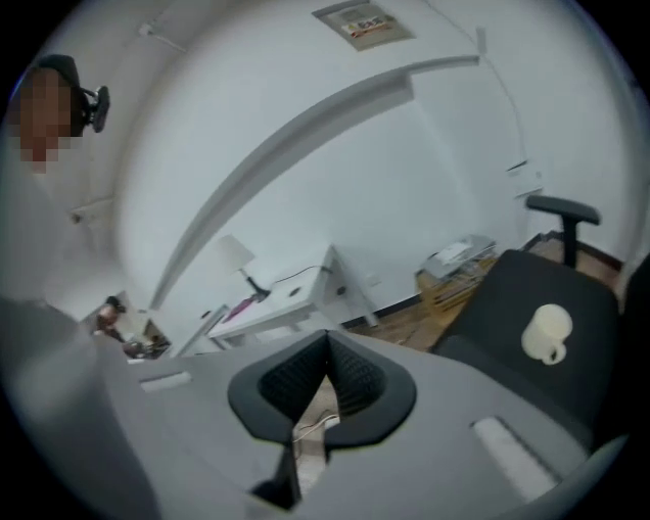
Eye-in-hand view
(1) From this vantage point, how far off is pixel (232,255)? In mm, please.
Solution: 660
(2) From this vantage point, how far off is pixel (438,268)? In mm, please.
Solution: 738
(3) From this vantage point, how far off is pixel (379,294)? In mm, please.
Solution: 1092
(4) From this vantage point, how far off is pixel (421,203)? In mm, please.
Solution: 802
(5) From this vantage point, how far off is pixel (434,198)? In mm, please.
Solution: 774
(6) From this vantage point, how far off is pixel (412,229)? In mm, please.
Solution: 871
